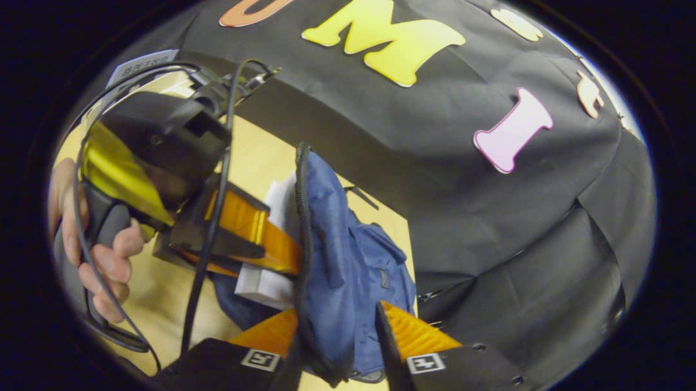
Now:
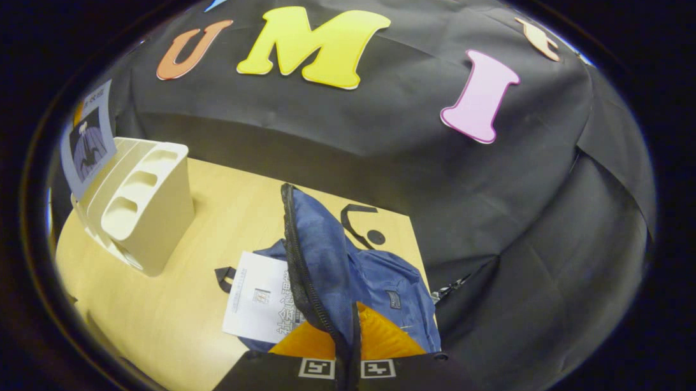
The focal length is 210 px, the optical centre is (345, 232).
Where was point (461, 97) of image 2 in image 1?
[498, 125]
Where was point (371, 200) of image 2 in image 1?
[377, 194]
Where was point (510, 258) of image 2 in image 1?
[485, 283]
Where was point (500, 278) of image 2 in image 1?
[471, 300]
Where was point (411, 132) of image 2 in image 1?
[441, 142]
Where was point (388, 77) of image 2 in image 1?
[441, 87]
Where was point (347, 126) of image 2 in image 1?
[386, 117]
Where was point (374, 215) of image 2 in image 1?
[375, 211]
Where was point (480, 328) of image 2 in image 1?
hidden
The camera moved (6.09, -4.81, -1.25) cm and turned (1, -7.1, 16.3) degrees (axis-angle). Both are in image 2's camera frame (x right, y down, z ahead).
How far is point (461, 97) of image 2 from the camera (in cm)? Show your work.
Match in image 1: (498, 125)
Lens distortion: too large to triangulate
Depth by eye ≈ 35.3 cm
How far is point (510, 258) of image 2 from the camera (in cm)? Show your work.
Match in image 1: (485, 283)
Lens distortion: too large to triangulate
Depth by eye ≈ 63.9 cm
